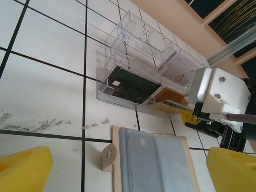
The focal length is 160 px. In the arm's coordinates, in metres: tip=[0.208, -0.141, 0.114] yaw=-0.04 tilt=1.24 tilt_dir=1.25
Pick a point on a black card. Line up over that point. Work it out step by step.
Black card: at (130, 85)
Going straight down, the gripper lands at: (62, 182)
Offset right in the picture ≈ 0.060 m
Offset up in the picture ≈ 0.141 m
Picture right, in the arm's axes = (cos(yaw), sin(yaw)) = (cos(-0.04), sin(-0.04)) = (0.999, -0.040)
Picture up, in the arm's axes = (-sin(yaw), cos(yaw)) = (0.040, 0.999)
Move = offset right · picture right + offset up · picture up = 0.060 · (0.999, -0.040) + 0.141 · (0.040, 0.999) = (0.066, 0.138) m
Target = tip + move = (0.208, -0.141) + (0.066, 0.138) = (0.274, -0.003) m
Distance to move = √(0.066² + 0.138²) = 0.153 m
Lined up to begin with (within 0.02 m)? 0.153 ≥ 0.02, so no
